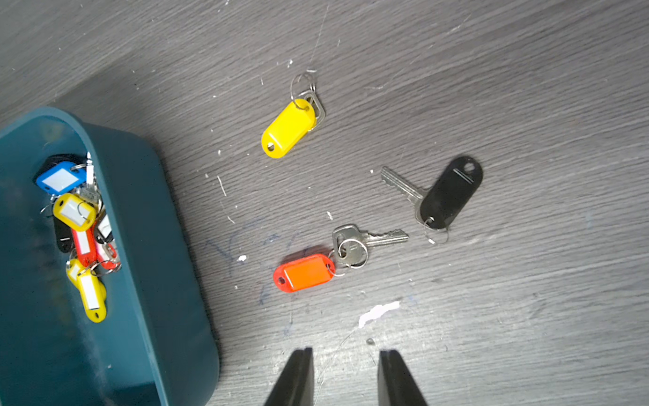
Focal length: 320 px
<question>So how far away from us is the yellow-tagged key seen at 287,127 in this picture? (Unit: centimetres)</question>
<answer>Its depth is about 22.8 centimetres.</answer>
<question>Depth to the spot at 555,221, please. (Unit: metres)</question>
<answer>Looks like 0.177 metres.</answer>
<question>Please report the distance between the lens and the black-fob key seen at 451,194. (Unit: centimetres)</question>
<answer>19.5 centimetres.</answer>
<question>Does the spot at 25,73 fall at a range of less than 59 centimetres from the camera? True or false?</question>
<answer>True.</answer>
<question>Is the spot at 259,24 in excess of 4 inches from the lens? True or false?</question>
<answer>True.</answer>
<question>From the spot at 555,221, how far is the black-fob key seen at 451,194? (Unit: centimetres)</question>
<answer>Close to 6.2 centimetres.</answer>
